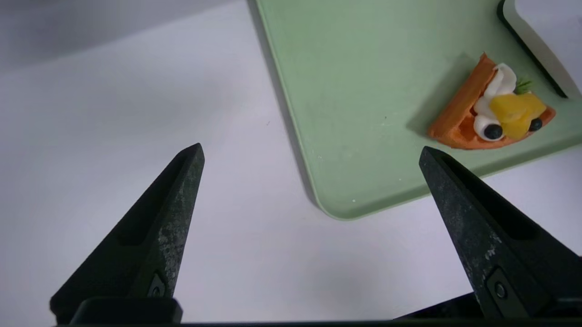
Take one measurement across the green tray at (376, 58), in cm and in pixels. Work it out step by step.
True size ≈ 23.1 cm
Opposite edges: (290, 114), (519, 46)
Size in pixels = √((519 − 290)² + (114 − 46)²) = 239 px
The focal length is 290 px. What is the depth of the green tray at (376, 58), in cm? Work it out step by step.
Depth = focal length × true size ÷ size in pixels = 290 × 23.1 ÷ 239 = 28.0 cm
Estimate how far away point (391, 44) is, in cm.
26.9
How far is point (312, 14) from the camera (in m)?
0.258
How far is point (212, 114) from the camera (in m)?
0.269
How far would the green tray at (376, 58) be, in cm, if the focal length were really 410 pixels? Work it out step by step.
Depth = focal length × true size ÷ size in pixels = 410 × 23.1 ÷ 239 = 39.6 cm
